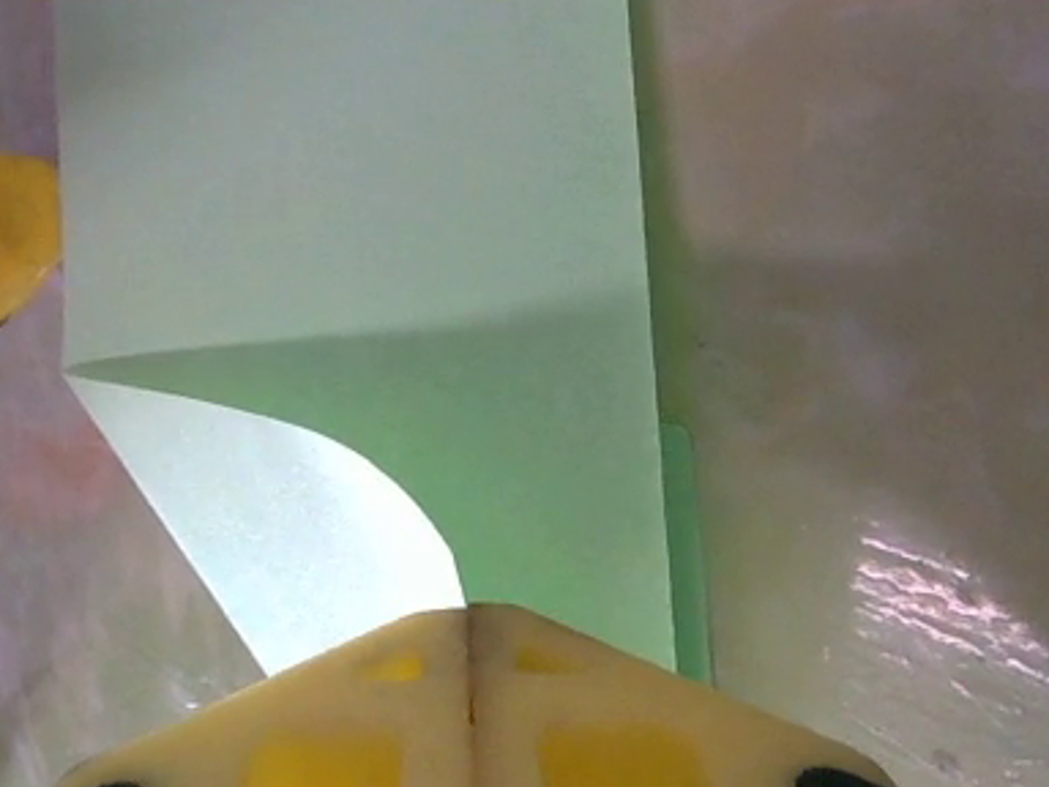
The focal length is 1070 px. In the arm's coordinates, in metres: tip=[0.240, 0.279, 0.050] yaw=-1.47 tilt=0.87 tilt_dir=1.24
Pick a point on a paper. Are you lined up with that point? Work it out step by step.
Paper: pixel (348, 113)
Spot straight below the gripper: (719, 540)
Error right in the picture ≈ -0.053 m
Error up in the picture ≈ 0.050 m
Picture right, in the arm's axes = (cos(yaw), sin(yaw)) = (cos(-1.47), sin(-1.47)) = (0.101, -0.995)
Picture up, in the arm's axes = (-sin(yaw), cos(yaw)) = (0.995, 0.101)
Move = error right × picture right + error up × picture up = -0.053 × (0.101, -0.995) + 0.050 × (0.995, 0.101) = (0.044, 0.058) m
New position = tip + move = (0.240, 0.279) + (0.044, 0.058) = (0.284, 0.337) m
Distance to move = √(0.044² + 0.058²) = 0.073 m
Lined up (within 0.02 m)? 0.073 ≥ 0.02, so no
